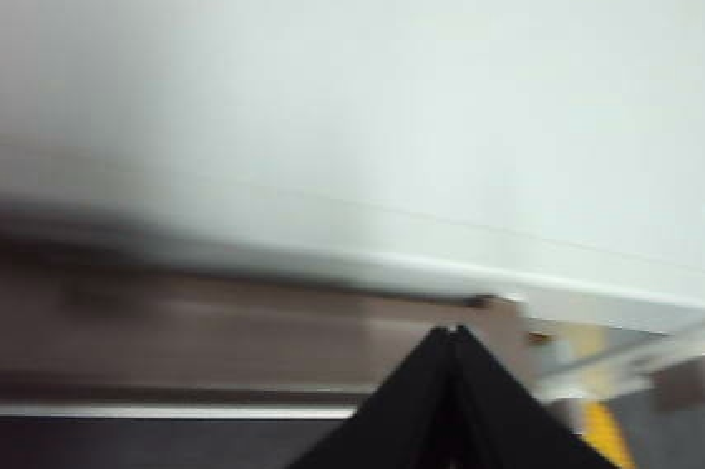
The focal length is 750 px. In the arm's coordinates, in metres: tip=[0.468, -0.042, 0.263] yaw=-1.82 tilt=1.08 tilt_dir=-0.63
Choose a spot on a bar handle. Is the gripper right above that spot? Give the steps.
Bar handle: pixel (206, 332)
Spot straight below the gripper: (349, 436)
Offset right in the picture ~ -0.028 m
Offset up in the picture ~ 0.020 m
Picture right, in the arm's axes = (cos(yaw), sin(yaw)) = (cos(-1.82), sin(-1.82)) = (-0.247, -0.969)
Picture up, in the arm's axes = (-sin(yaw), cos(yaw)) = (0.969, -0.247)
Move = offset right * picture right + offset up * picture up = -0.028 * (-0.247, -0.969) + 0.020 * (0.969, -0.247) = (0.026, 0.022) m
Target = tip + move = (0.468, -0.042) + (0.026, 0.022) = (0.494, -0.020) m
Length of the move = sqrt(0.026**2 + 0.022**2) = 0.034 m
Lined up (within 0.02 m)? 0.034 >= 0.02, so no
